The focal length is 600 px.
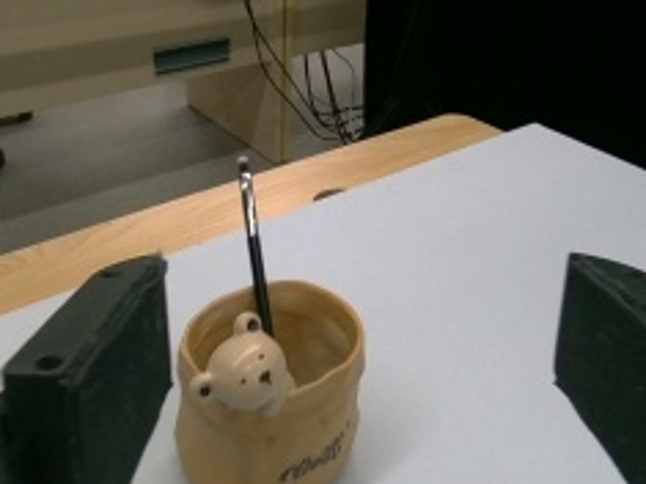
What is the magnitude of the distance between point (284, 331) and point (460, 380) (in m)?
0.114

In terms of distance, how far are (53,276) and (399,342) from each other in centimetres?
25.0

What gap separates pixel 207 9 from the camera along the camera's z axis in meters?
1.464

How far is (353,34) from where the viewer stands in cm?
177.3

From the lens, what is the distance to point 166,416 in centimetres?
30.1

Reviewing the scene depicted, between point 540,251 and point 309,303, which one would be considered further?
point 540,251

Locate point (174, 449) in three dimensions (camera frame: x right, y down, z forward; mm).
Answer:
(-73, 101, 286)

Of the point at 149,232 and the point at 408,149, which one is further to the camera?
the point at 408,149

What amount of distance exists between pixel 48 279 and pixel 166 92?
6.517ft

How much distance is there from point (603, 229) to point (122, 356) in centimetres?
46.2

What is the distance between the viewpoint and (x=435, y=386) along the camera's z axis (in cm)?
33.0

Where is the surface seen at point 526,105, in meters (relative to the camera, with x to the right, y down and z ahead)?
(0.496, -0.332, 1.485)

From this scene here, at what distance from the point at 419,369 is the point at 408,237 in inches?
5.28

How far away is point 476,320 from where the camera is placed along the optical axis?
1.233 ft

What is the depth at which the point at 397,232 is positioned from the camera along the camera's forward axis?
454 millimetres

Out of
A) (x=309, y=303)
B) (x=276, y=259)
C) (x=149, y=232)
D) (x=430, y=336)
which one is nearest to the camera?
(x=309, y=303)

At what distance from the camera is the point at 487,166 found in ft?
1.810

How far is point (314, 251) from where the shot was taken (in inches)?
16.89

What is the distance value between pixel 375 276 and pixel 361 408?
0.378ft

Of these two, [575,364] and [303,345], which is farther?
[303,345]

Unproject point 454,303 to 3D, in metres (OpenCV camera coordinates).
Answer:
(0.085, 0.040, 0.388)

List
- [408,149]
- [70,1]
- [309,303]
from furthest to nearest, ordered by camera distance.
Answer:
[70,1]
[408,149]
[309,303]

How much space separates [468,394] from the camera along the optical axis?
326mm
